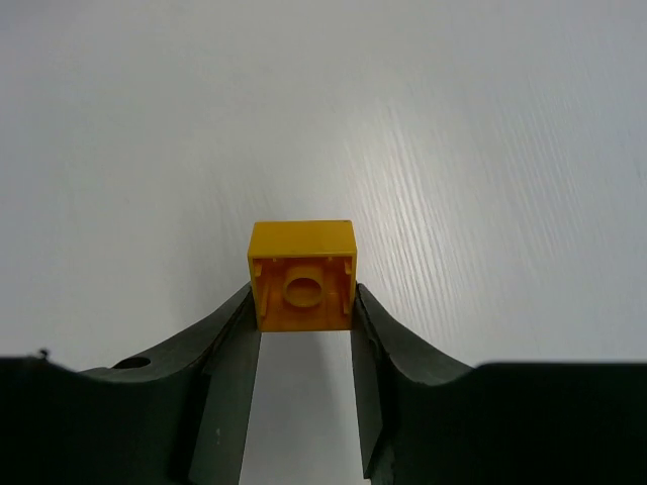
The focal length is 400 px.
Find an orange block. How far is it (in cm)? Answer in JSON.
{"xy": [301, 260], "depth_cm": 12.7}
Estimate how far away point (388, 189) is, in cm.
27.8
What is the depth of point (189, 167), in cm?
28.3
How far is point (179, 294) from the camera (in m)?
0.280
